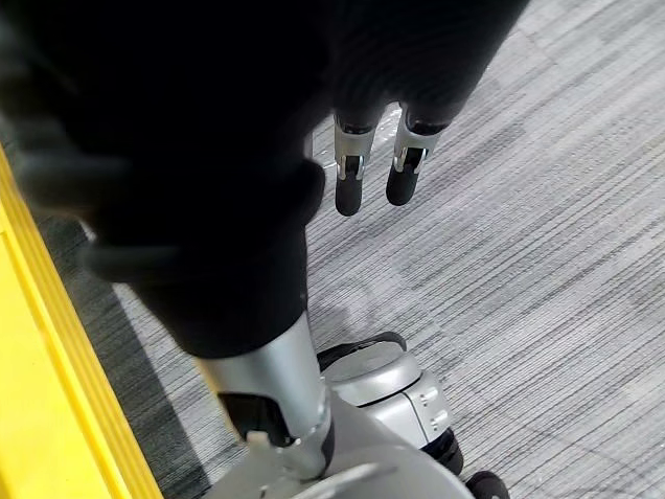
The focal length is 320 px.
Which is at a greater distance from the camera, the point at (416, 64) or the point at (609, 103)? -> The point at (609, 103).
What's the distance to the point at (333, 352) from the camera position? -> 50.6 centimetres.
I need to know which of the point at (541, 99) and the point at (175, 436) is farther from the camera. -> The point at (541, 99).
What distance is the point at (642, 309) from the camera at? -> 50.6 centimetres.
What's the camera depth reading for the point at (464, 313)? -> 52.0 centimetres.
